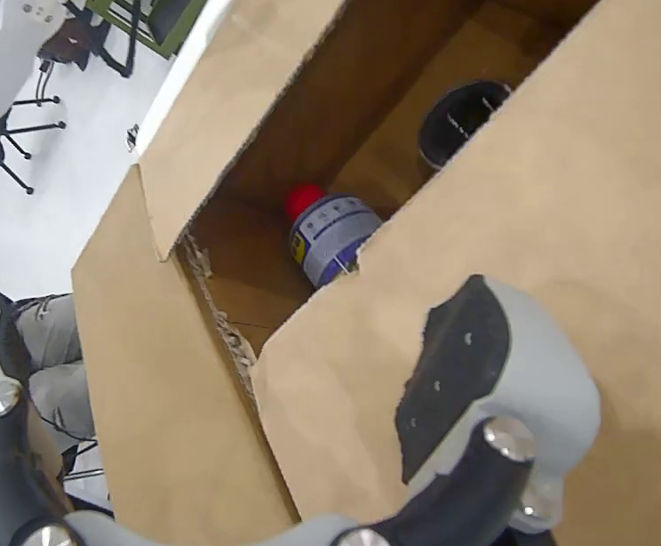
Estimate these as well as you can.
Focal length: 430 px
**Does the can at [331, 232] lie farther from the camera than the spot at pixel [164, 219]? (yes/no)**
Yes

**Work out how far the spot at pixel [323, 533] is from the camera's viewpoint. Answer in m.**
0.061m, roughly.

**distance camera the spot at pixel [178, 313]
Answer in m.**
About 0.218m from the camera.

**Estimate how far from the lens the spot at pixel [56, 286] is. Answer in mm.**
2031mm or so.

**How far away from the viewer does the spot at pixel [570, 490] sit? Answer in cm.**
It's roughly 11.3cm from the lens.

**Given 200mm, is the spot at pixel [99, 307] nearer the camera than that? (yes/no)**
No

